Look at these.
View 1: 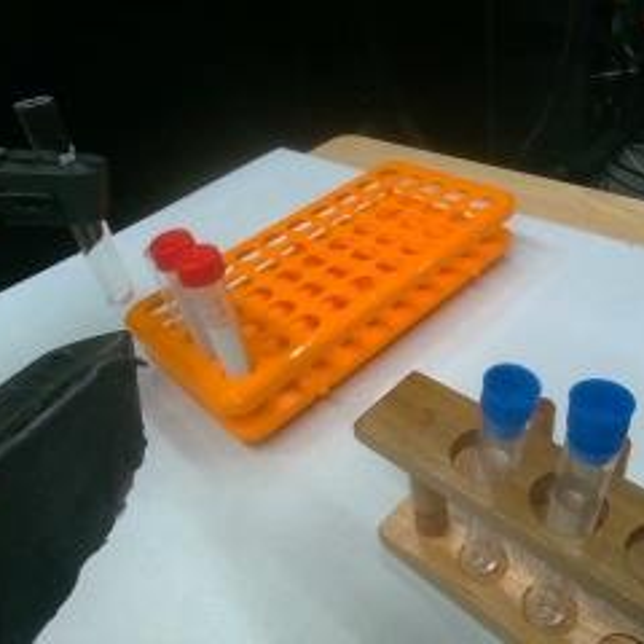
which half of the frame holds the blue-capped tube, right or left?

Right

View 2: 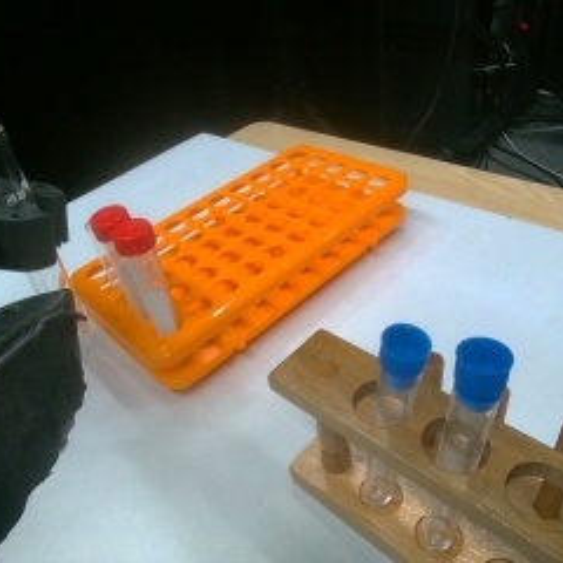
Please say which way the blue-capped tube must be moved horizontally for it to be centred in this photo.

Left

